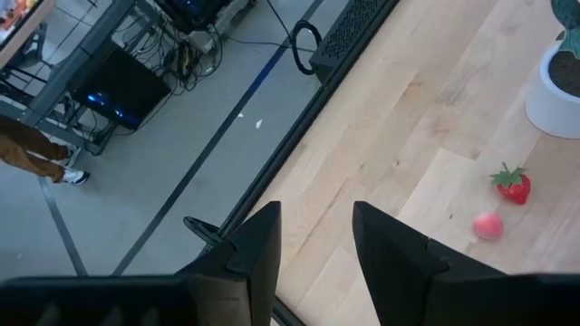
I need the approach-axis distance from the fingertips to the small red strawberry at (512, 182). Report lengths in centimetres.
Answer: 21.4cm
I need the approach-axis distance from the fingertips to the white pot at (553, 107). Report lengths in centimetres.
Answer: 23.6cm
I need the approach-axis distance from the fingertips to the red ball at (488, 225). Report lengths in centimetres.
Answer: 19.4cm
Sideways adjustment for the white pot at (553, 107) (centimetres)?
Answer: right: 28.4cm
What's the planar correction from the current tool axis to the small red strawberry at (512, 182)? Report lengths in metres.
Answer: right: 0.243m and down: 0.077m
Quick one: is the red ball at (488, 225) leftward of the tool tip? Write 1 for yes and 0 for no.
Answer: 0
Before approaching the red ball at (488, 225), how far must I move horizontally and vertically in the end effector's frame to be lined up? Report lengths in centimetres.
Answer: right: 21.2cm and down: 12.2cm
